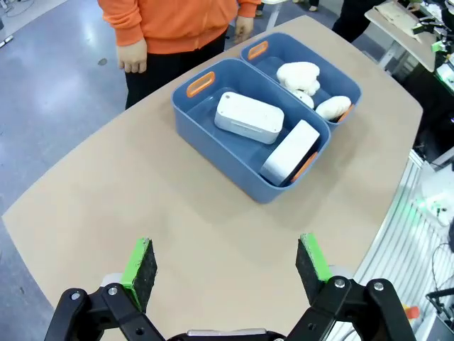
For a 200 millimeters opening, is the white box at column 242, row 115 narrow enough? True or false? true
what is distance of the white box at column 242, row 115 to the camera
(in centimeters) 50.1 centimeters
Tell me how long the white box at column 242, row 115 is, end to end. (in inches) 5.4 inches
